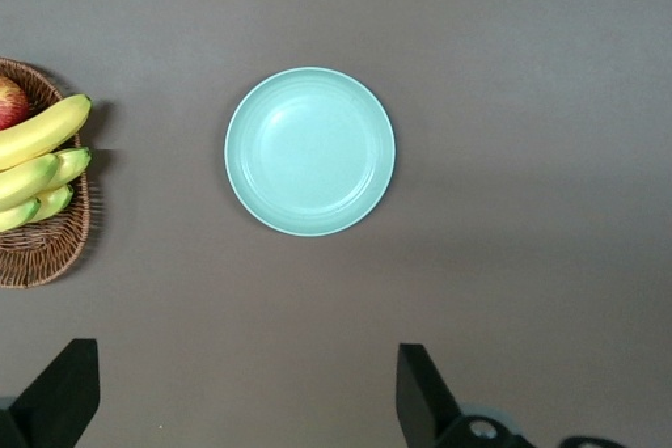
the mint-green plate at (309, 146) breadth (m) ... 0.20
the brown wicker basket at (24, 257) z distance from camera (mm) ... 638
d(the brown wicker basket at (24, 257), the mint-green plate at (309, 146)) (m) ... 0.39
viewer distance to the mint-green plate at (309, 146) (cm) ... 61
